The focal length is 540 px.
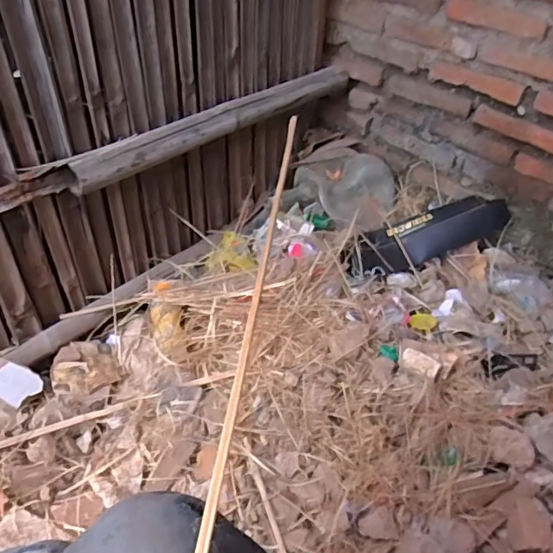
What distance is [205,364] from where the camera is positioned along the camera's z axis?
3.324ft

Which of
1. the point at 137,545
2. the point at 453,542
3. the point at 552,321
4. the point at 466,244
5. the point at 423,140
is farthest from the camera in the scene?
the point at 423,140

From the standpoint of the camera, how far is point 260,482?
841 mm

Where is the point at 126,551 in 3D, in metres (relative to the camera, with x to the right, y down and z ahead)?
(-0.089, 0.164, 0.323)

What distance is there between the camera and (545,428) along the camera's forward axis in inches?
34.99

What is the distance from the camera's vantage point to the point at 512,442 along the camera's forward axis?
880 millimetres

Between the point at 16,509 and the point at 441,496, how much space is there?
25.13 inches

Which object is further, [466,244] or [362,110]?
[362,110]

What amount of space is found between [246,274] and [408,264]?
0.364 meters

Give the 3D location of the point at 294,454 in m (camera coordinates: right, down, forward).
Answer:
(0.030, 0.287, 0.876)

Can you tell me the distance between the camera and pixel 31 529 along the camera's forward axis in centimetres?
77.6

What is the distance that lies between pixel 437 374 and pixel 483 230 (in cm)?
41.5

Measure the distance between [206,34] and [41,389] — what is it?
71.7 cm

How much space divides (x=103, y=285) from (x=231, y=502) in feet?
1.648

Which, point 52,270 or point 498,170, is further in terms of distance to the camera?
point 498,170

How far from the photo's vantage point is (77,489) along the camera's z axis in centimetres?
84.5

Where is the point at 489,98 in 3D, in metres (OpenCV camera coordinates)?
(0.470, -0.394, 1.198)

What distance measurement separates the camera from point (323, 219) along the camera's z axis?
133.0cm

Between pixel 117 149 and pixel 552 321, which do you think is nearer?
pixel 117 149

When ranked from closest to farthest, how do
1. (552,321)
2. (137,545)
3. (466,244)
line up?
(137,545) → (552,321) → (466,244)

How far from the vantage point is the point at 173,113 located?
1.059 m

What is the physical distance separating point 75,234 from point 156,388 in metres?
0.317

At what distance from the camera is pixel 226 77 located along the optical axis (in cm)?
112.8
